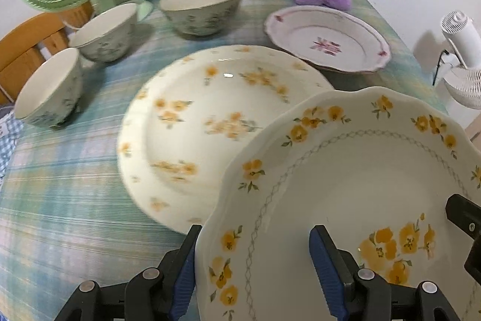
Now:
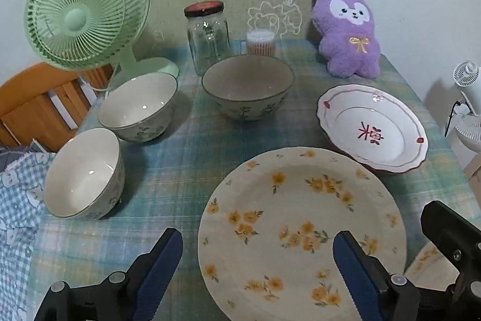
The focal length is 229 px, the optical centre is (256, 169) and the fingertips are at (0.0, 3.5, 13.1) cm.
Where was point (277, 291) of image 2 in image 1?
[189, 175]
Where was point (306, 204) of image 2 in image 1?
[238, 96]
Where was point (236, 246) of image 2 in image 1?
[156, 129]
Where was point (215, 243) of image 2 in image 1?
[136, 125]
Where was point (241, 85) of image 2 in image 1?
[191, 1]
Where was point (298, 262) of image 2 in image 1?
[218, 148]
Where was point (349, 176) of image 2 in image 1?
[286, 68]
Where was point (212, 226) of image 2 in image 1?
[137, 110]
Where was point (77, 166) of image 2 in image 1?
[45, 83]
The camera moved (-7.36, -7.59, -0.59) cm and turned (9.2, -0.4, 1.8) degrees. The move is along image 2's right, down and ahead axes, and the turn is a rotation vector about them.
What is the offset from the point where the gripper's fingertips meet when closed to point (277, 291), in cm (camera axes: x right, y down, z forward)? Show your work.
Same point in image 1: (189, 175)
Lens distortion: large, but it has little effect on this depth
With the camera's turn undone = (189, 175) rotated by (-9.2, 0.4, -1.8) degrees = (190, 214)
Parallax in x = 190 − 277 = -87 px
Pixels from centre = 190 − 256 = -66 px
Depth = (focal length × move right − pixels from centre × move ahead) / parallax = (229 × (-7.36) − (-66) × (-0.59)) / (-87) = (-1685.44 − 38.94) / (-87) = -1724.38 / (-87) = 19.8 cm
Right of the camera ≈ 2.0 cm
Down from the camera ≈ 11.8 cm
Offset = (right, down, depth) − fingertips = (2.0, 11.8, 19.8) − (0.0, 3.5, 13.1) = (2.0, 8.3, 6.7) cm
Between the fingers? no
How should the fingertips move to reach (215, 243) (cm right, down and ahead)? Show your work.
Same point in image 1: (136, 125)
Lens distortion: too large to triangulate
Depth ≈ 20.0 cm
Right of the camera ≈ -3.8 cm
Down from the camera ≈ 6.8 cm
Offset = (right, down, depth) − fingertips = (-3.8, 6.8, 20.0) − (0.0, 3.5, 13.1) = (-3.8, 3.3, 6.9) cm
Between the fingers? no
